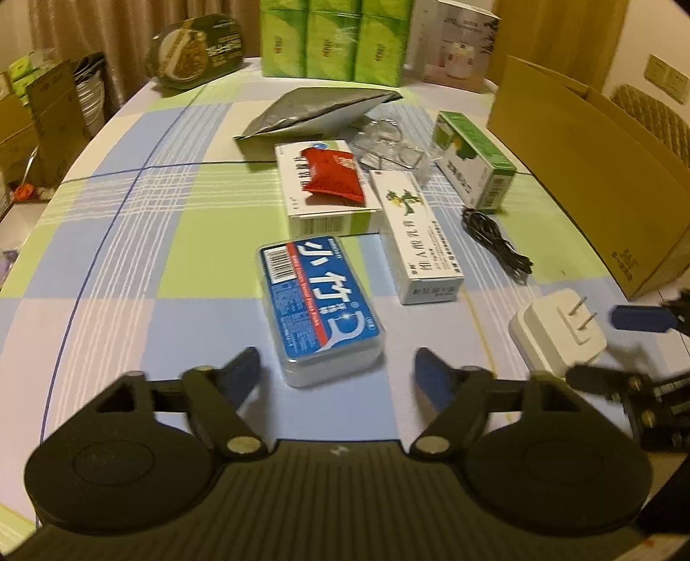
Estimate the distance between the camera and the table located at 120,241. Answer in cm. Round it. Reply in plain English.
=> That's 23 centimeters.
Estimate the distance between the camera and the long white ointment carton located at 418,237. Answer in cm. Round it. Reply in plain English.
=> That's 22 centimeters.
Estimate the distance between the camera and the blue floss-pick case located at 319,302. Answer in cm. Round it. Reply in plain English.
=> That's 17 centimeters.
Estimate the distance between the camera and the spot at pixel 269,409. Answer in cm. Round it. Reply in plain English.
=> That's 16 centimeters.
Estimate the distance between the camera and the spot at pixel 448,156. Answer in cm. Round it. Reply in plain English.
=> That's 31 centimeters.
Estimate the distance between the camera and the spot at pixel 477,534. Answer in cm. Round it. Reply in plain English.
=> That's 4 centimeters.
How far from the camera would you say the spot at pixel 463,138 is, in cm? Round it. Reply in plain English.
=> Depth: 28 centimeters.
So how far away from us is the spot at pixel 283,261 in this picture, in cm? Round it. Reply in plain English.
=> About 18 centimeters from the camera.
